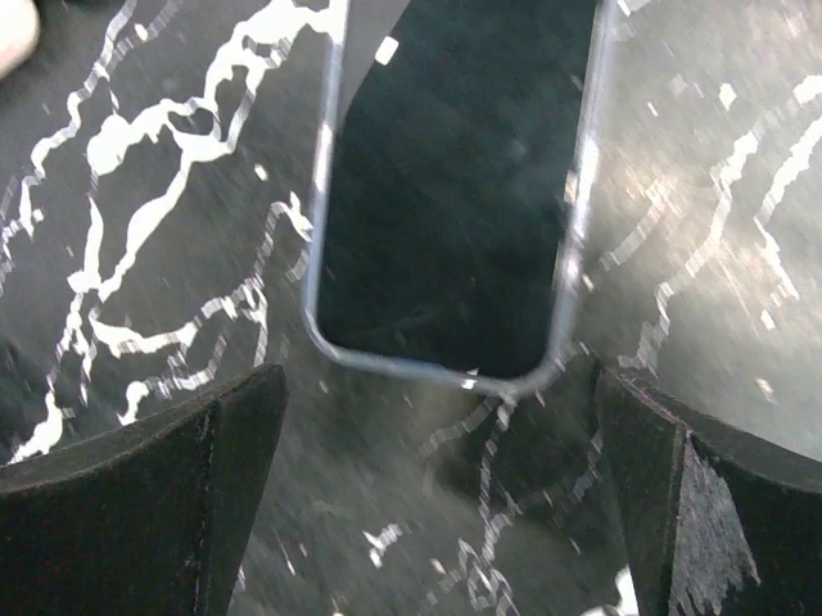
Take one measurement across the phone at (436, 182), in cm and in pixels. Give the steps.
Real size ~ 7.6 cm
Endpoints: (317, 167), (585, 202)
Size in pixels = sqrt((585 - 317)**2 + (202 - 167)**2) = 270 px
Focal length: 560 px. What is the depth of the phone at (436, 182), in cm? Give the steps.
Distance from the camera = focal length * real size / size in pixels = 560 * 7.6 / 270 = 15.8 cm
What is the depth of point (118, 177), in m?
0.185
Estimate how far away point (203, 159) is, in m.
0.177
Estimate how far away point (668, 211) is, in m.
0.148
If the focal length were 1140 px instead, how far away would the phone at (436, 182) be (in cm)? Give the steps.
Distance from the camera = focal length * real size / size in pixels = 1140 * 7.6 / 270 = 32.1 cm
